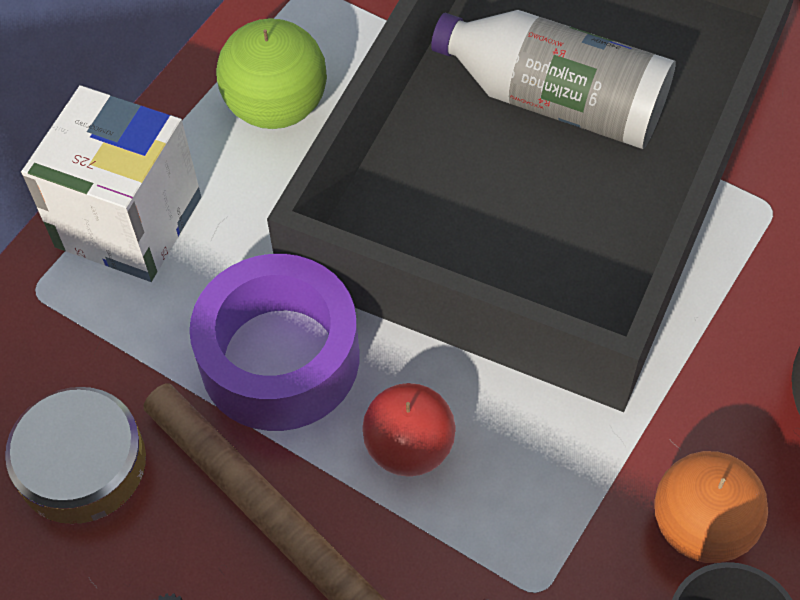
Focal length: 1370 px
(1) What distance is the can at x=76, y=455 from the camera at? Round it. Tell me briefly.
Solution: The can at x=76, y=455 has a depth from the camera of 34 in.
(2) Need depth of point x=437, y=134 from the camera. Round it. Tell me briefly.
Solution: The z-distance from the camera to point x=437, y=134 is 41 in.
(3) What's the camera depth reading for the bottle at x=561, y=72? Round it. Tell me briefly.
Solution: The distance from the camera to the bottle at x=561, y=72 is 39 in.
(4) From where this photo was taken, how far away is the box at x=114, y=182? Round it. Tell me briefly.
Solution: In camera coordinates, the box at x=114, y=182 has a depth of 35 in.
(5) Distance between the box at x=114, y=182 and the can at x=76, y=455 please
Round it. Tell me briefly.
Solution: Measured in 3D, the distance from the box at x=114, y=182 to the can at x=76, y=455 is 7 in.
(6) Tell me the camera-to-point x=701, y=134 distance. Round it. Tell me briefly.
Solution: The range from the camera to point x=701, y=134 is 40 in.
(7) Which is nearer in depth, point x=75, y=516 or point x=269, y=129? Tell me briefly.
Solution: Of point x=269, y=129 and point x=75, y=516, the one nearer the lens is point x=75, y=516.
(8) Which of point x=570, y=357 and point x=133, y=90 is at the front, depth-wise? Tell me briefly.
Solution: Comparing point x=570, y=357 with point x=133, y=90, the nearer to the camera is point x=570, y=357.
